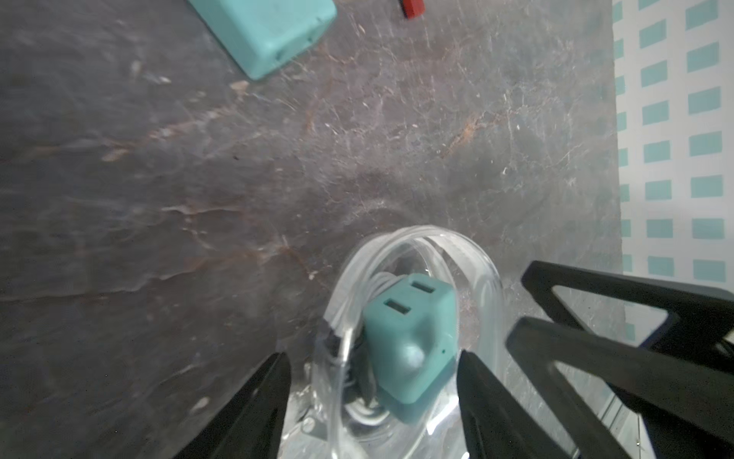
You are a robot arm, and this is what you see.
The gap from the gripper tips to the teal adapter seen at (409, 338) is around 2 centimetres.
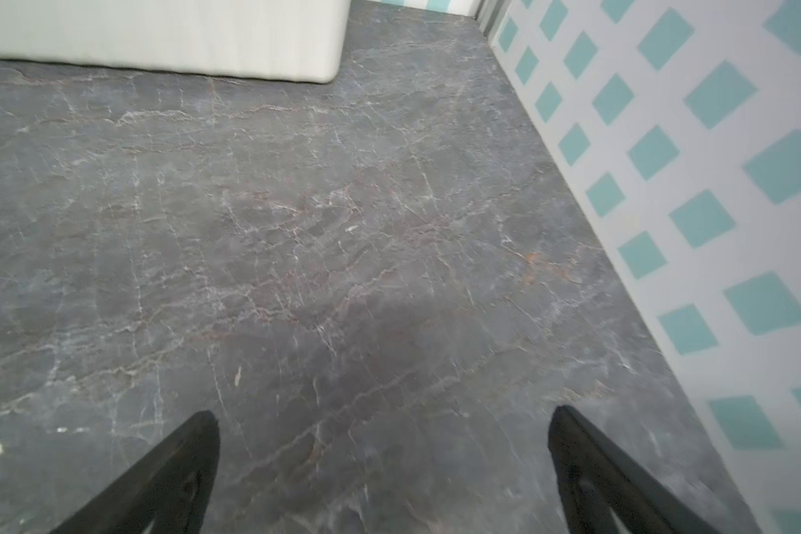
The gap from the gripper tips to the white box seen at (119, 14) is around 26 centimetres.
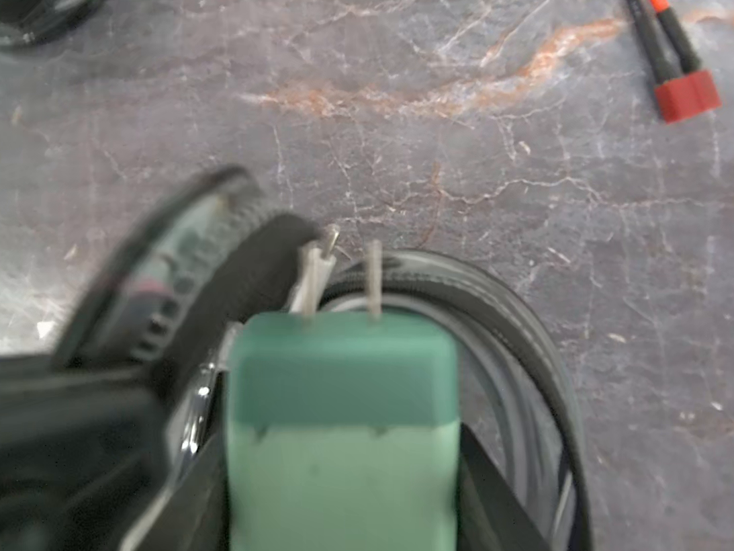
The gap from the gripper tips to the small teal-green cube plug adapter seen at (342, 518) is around 2 centimetres.
